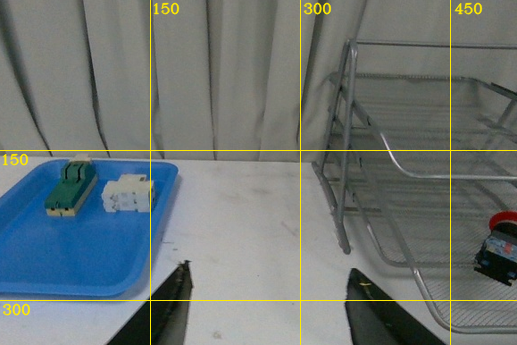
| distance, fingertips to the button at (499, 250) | 34 cm |
